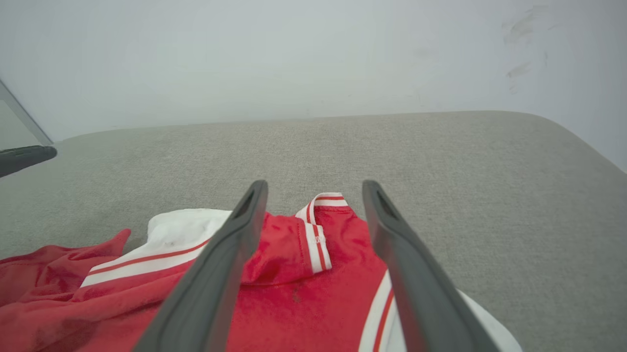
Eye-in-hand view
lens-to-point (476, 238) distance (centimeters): 22
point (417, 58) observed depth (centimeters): 52
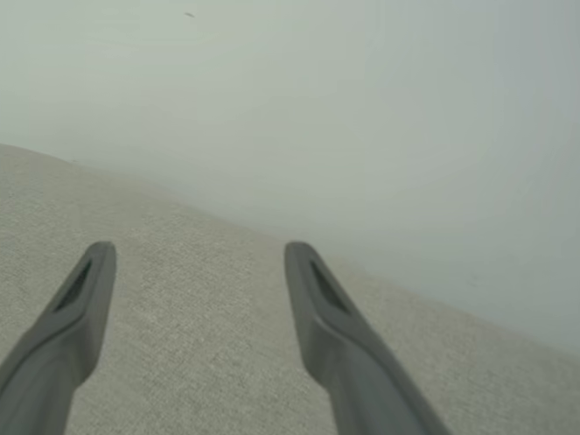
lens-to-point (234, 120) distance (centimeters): 53
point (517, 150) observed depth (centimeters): 43
